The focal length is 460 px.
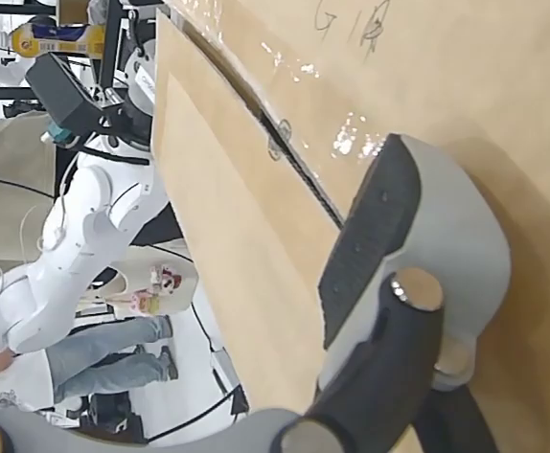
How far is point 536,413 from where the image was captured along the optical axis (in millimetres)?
106

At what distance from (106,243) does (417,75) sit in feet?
1.55

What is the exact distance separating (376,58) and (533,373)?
0.08m

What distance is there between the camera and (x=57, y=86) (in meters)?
0.33

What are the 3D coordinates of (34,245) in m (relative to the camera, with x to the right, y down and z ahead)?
(-0.491, 0.059, 0.920)

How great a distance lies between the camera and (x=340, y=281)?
0.323ft

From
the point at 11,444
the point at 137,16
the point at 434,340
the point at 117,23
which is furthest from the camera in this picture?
the point at 117,23

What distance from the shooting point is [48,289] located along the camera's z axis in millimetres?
556

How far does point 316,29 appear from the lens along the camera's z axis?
145mm

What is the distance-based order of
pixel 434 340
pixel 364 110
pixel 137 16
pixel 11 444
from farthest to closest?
1. pixel 137 16
2. pixel 364 110
3. pixel 434 340
4. pixel 11 444

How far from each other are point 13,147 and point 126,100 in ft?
1.96

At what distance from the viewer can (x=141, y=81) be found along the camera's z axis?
39.6cm

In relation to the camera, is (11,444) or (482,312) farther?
(482,312)

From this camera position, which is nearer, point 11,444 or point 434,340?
point 11,444

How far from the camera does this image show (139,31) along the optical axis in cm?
38.9

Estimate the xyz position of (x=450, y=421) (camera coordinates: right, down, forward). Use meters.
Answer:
(0.028, 0.032, 0.092)

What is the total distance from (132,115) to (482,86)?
1.190 ft

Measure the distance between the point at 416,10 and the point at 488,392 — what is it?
0.275 ft

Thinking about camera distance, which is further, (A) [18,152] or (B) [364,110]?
(A) [18,152]

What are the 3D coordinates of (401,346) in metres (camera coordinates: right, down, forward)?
(0.018, 0.017, 0.079)

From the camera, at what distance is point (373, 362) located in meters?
0.08

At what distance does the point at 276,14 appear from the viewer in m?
0.16

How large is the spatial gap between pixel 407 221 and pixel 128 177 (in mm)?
422
